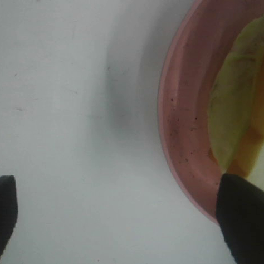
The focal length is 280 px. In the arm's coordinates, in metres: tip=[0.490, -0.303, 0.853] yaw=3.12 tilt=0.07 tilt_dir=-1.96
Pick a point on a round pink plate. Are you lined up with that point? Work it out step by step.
Round pink plate: pixel (184, 122)
Spot straight below the gripper: (111, 125)
Error right in the picture ≈ 0.055 m
Error up in the picture ≈ 0.004 m
Picture right, in the arm's axes = (cos(yaw), sin(yaw)) = (cos(3.12), sin(3.12)) = (-1.000, 0.022)
Picture up, in the arm's axes = (-sin(yaw), cos(yaw)) = (-0.022, -1.000)
Move = error right × picture right + error up × picture up = 0.055 × (-1.000, 0.022) + 0.004 × (-0.022, -1.000) = (-0.055, -0.003) m
New position = tip + move = (0.490, -0.303) + (-0.055, -0.003) = (0.435, -0.306) m
Distance to move = √((-0.055)² + (-0.003)²) = 0.055 m
Lined up (within 0.02 m)? 0.055 ≥ 0.02, so no
